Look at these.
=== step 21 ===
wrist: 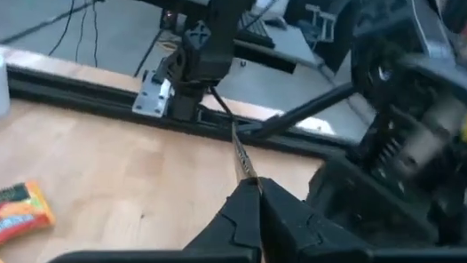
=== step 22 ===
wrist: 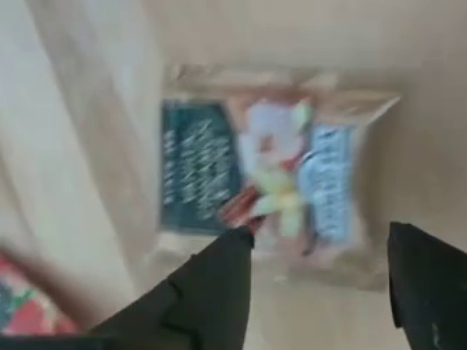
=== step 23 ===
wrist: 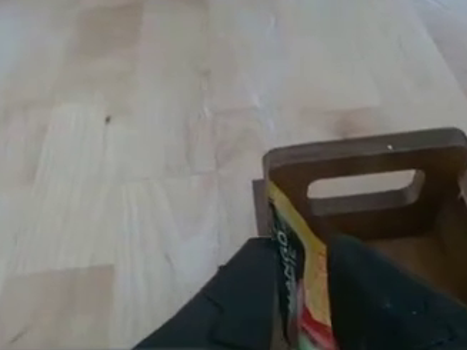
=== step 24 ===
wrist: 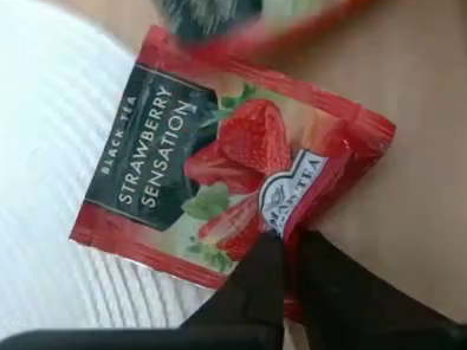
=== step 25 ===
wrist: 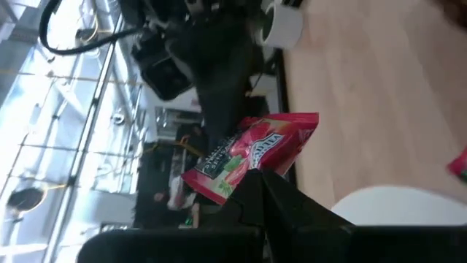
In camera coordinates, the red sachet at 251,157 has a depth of 12.7 centimeters.
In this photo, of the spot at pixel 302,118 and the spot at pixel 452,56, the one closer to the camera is the spot at pixel 302,118.
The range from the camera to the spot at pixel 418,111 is 25.7 centimeters.
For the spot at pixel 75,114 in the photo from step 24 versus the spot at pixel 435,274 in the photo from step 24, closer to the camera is the spot at pixel 435,274 in the photo from step 24.
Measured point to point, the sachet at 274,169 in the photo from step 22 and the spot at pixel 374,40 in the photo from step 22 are 4.5 centimeters apart.
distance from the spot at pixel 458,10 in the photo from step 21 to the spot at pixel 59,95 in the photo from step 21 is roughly 62.8 centimeters
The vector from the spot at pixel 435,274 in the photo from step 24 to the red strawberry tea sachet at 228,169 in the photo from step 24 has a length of 5.5 centimeters.
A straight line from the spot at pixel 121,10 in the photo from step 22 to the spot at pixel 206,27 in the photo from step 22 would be 3.1 centimeters long.
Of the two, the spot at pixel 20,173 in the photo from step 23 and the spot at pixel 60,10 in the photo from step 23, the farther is the spot at pixel 60,10 in the photo from step 23.
